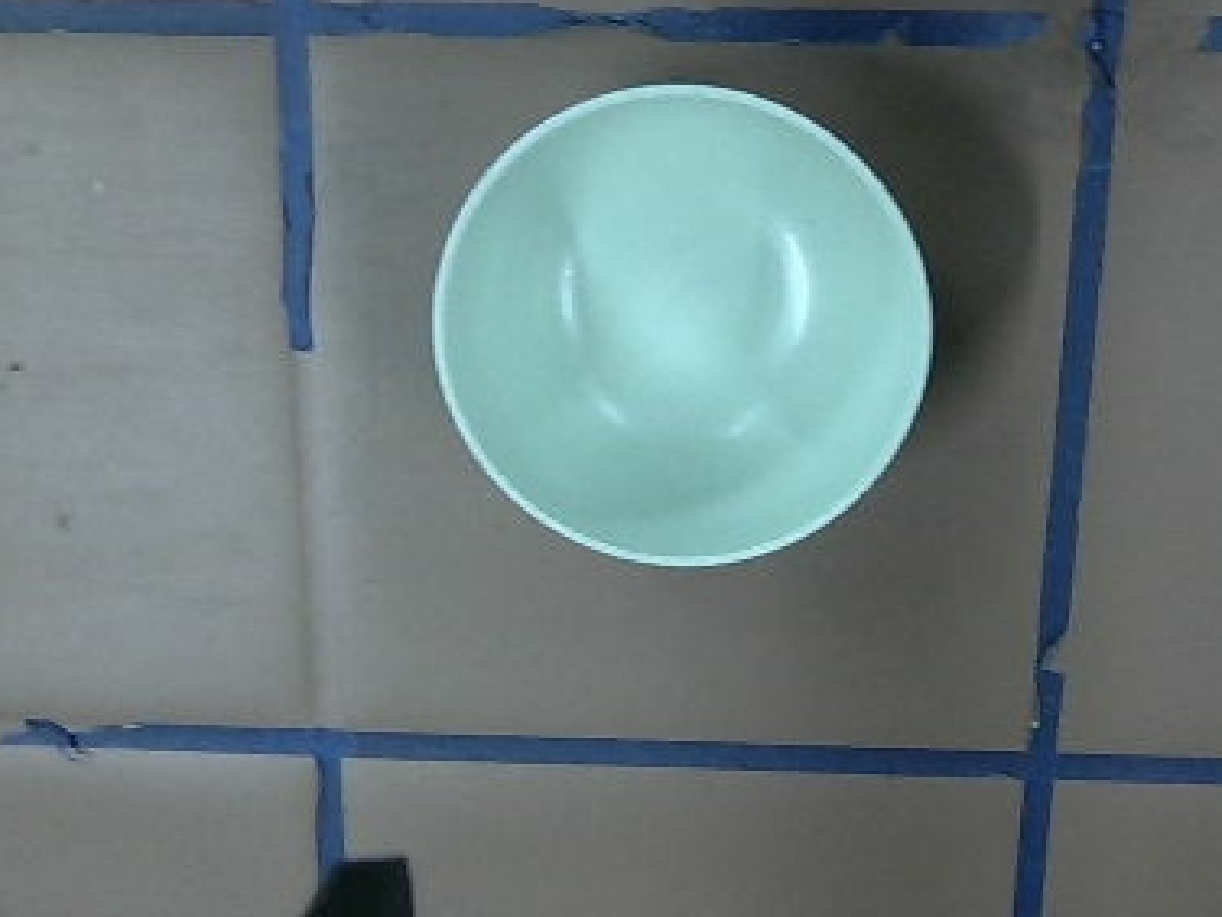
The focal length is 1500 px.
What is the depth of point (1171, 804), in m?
0.500
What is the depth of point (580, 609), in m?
0.489
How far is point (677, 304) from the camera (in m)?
0.457
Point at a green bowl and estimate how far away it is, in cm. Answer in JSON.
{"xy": [687, 320], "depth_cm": 45.8}
